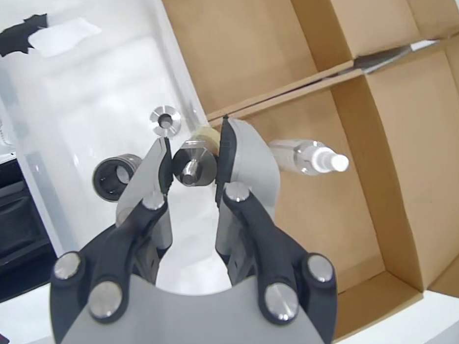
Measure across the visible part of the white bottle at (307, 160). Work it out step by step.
Actual size ≈ 3.7 cm
Edges: (306, 175), (310, 140)
Apparent size = sqrt((310 - 306)^2 + (175 - 140)^2) = 35 px
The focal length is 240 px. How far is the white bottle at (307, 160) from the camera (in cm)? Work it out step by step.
Depth = focal length * actual size / apparent size = 240 * 3.7 / 35 = 25.4 cm
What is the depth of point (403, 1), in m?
0.352
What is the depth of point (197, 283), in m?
0.339
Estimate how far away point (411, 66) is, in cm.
31.1
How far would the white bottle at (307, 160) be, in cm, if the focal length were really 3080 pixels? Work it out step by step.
Depth = focal length * actual size / apparent size = 3080 * 3.7 / 35 = 325.6 cm
